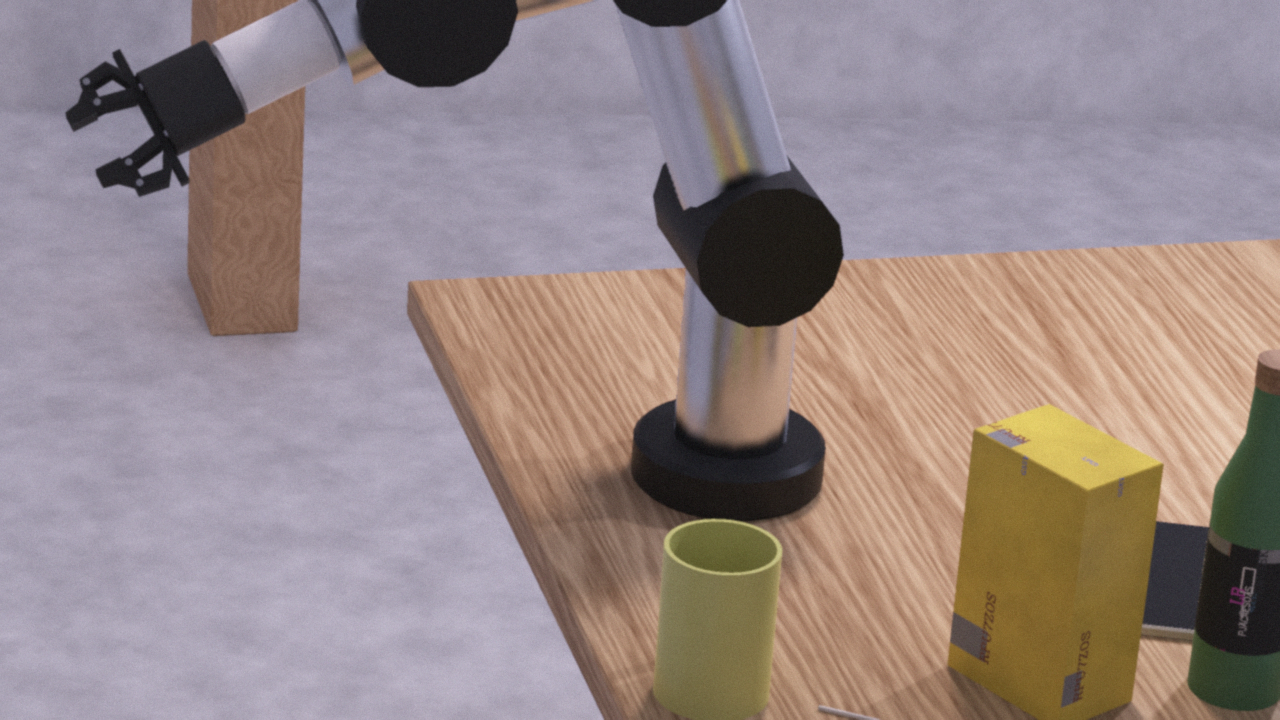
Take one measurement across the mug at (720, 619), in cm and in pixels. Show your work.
Actual size ≈ 7.1 cm
Opposite edges: (659, 615), (775, 624)
Size in pixels = √((775 − 659)² + (624 − 615)²) = 116 px
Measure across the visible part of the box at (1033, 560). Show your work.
Actual size ≈ 11.9 cm
Opposite edges: (960, 550), (1148, 576)
Size in pixels = √((1148 − 960)² + (576 − 550)²) = 190 px
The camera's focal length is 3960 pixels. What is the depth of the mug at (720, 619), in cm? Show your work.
Distance = focal length × actual size ÷ size in pixels = 3960 × 7.1 ÷ 116 = 242.4 cm
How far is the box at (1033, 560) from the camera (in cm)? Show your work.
Distance = focal length × actual size ÷ size in pixels = 3960 × 11.9 ÷ 190 = 248.0 cm
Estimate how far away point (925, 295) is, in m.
3.046
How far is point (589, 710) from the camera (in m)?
3.801
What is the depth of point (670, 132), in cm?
259.2
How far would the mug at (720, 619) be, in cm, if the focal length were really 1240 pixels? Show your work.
Distance = focal length × actual size ÷ size in pixels = 1240 × 7.1 ÷ 116 = 75.9 cm
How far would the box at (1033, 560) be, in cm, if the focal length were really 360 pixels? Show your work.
Distance = focal length × actual size ÷ size in pixels = 360 × 11.9 ÷ 190 = 22.5 cm
